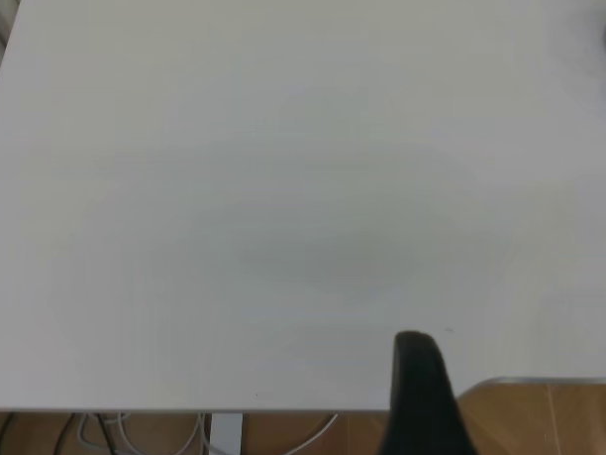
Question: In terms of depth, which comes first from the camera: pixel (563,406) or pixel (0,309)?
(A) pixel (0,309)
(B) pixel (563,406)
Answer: (A)

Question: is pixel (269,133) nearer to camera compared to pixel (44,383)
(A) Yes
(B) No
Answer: (B)

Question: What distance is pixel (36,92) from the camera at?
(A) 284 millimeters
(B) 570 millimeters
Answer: (B)

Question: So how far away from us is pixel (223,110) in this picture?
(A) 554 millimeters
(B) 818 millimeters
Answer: (A)

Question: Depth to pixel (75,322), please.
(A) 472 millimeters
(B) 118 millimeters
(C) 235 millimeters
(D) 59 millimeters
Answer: (A)

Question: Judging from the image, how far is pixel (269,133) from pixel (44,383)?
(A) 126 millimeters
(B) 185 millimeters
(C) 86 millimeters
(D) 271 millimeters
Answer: (D)

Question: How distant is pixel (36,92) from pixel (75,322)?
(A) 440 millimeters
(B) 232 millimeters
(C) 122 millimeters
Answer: (B)

